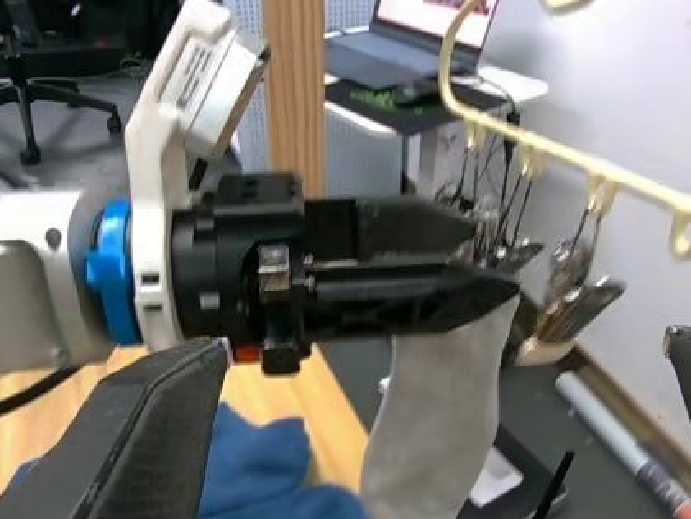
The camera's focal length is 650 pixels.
measured depth of point (174,401):
8.3 cm
sensor-to-point (411,509) distance:
33.0 cm
lens-to-point (155,381) distance:
8.1 cm
d(point (411,509), point (155,381)):
28.1 cm
point (115,299) observed depth:
20.1 cm
closer to viewer point (279,486) vs point (5,352):
point (5,352)
